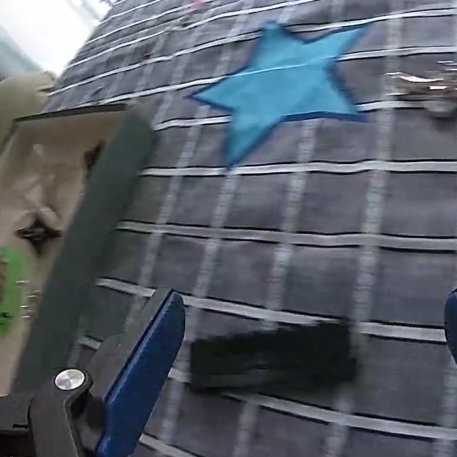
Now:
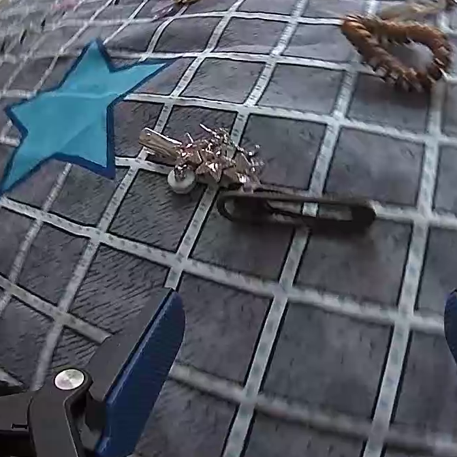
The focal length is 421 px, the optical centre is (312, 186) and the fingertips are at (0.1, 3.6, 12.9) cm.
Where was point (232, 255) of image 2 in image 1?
out of view
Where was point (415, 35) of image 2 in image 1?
out of view
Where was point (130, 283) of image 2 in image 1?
[430, 194]
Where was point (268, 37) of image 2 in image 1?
out of view
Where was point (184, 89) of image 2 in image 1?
[399, 43]
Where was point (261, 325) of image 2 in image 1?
out of view
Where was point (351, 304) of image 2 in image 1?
out of view
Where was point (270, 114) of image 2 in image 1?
out of view
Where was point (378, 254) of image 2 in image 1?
out of view
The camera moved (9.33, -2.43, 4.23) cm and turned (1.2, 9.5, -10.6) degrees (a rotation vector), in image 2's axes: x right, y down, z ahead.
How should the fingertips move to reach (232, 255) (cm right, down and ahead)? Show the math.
Match in image 1: out of view, so can't triangulate
Estimated depth ≈ 15.5 cm
Right of the camera = (x - centre x) * depth / focal length = (232 - 312) * 15.5 / 421 = -2.9 cm
Down from the camera = (y - centre y) * depth / focal length = (255 - 186) * 15.5 / 421 = 2.5 cm
Offset = (right, down, depth) - fingertips = (-2.9, 2.5, 15.5) - (0.1, 3.6, 12.9) = (-3.0, -1.1, 2.6) cm
Between the fingers? no
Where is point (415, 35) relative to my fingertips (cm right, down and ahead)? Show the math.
Match in image 1: out of view, so can't triangulate
Estimated depth ≈ 19.4 cm
Right of the camera ≈ 5.1 cm
Down from the camera ≈ -7.5 cm
Offset = (right, down, depth) - fingertips = (5.1, -7.5, 19.4) - (0.1, 3.6, 12.9) = (5.0, -11.1, 6.5) cm
Between the fingers? no
